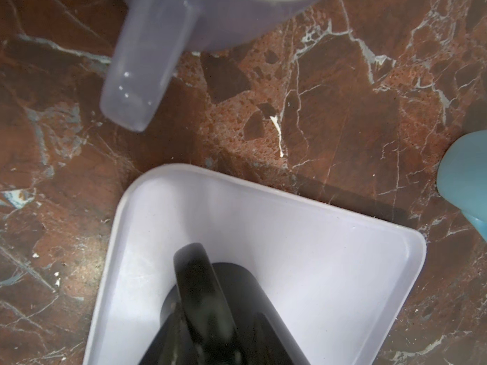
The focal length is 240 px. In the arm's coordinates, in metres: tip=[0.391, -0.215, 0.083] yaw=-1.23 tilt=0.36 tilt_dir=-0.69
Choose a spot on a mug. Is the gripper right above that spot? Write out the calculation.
Mug: at (191, 16)
Going straight down, the gripper lands at: (217, 325)
Offset right in the image: about -0.009 m
Offset up in the image: about 0.099 m
Image right, in the arm's axes = (cos(yaw), sin(yaw)) = (cos(-1.23), sin(-1.23)) = (0.334, -0.942)
Image up, in the arm's axes = (-sin(yaw), cos(yaw)) = (0.942, 0.334)
Move = offset right * image right + offset up * image up = -0.009 * (0.334, -0.942) + 0.099 * (0.942, 0.334) = (0.090, 0.042) m
New position = tip + move = (0.391, -0.215) + (0.090, 0.042) = (0.481, -0.173) m
Length of the move = sqrt(0.090^2 + 0.042^2) = 0.099 m
Lined up (within 0.02 m)? 0.099 >= 0.02, so no
